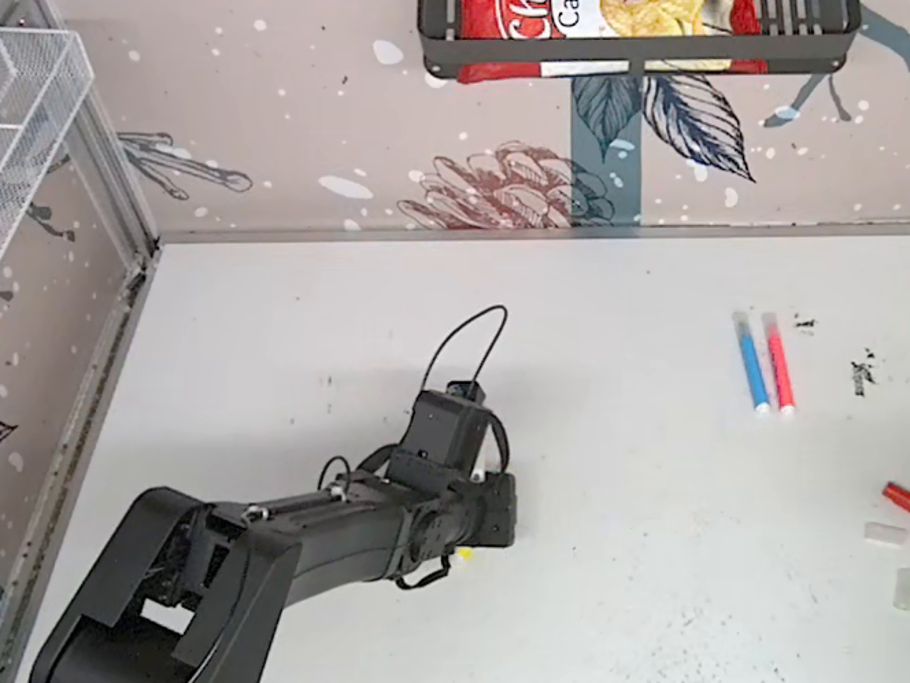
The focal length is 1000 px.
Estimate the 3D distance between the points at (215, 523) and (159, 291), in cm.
76.1
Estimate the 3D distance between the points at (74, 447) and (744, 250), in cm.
82.0
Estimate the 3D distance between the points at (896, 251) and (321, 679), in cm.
84.6
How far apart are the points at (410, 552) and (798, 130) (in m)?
0.720
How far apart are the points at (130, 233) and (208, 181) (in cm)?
12.1
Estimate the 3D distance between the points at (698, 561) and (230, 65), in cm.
72.8
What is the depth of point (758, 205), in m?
1.255
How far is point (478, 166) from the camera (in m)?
1.210
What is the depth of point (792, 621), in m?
0.924
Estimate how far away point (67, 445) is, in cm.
110.7
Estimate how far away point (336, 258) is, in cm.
125.1
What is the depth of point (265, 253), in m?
1.241
